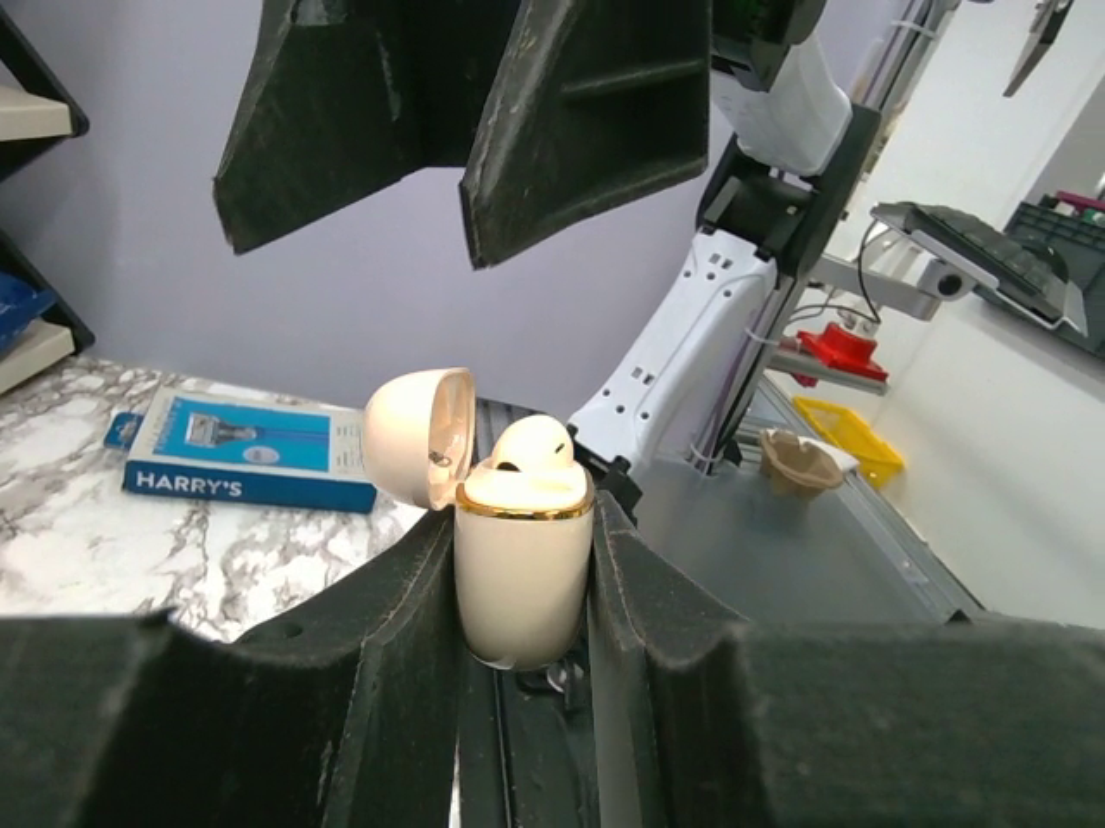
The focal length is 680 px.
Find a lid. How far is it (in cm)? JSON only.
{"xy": [420, 418], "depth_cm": 11.5}
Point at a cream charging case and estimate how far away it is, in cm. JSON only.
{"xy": [524, 525], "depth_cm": 11.0}
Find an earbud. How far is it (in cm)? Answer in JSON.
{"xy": [536, 444], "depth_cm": 12.4}
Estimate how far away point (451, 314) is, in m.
0.753
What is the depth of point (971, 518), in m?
2.383
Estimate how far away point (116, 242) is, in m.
0.654
